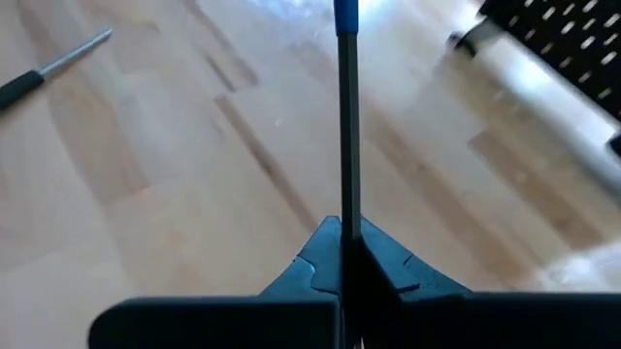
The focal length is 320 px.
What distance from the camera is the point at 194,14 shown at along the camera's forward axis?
26.4cm

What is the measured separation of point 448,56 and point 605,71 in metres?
0.158

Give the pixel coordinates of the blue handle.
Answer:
[345,10]

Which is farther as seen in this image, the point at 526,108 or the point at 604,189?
the point at 526,108

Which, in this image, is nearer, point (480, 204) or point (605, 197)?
point (480, 204)

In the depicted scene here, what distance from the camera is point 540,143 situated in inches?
12.23

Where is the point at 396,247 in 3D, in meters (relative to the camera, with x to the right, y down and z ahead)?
(0.020, 0.018, 0.079)

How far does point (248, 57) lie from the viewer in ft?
0.837

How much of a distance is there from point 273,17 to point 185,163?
7.09 inches

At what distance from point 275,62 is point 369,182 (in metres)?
0.128

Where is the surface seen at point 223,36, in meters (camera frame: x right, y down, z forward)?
(-0.077, -0.115, 0.260)

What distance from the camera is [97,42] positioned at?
218 millimetres

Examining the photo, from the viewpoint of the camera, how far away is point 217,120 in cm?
21.2

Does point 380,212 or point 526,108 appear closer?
point 380,212

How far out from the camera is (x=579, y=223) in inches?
10.34

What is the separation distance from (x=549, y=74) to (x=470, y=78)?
15.2cm

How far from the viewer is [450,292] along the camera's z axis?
0.189 ft

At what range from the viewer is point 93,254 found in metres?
0.149
